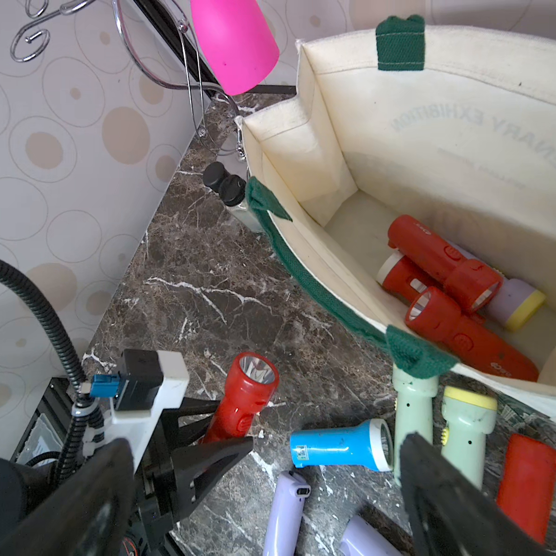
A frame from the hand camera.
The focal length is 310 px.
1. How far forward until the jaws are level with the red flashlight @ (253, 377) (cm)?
14.2
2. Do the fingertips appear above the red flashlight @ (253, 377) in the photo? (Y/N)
N
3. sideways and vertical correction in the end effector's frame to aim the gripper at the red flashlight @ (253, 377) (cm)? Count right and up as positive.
[-1.2, -10.5]
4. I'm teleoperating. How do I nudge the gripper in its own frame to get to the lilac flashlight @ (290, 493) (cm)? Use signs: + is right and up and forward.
[2.7, -28.5, 15.7]
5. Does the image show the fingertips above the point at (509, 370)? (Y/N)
N
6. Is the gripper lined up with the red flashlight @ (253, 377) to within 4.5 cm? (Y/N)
N
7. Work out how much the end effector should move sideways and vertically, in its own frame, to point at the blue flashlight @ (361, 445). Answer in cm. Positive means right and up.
[10.1, -21.3]
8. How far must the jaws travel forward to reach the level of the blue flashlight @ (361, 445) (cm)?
16.2
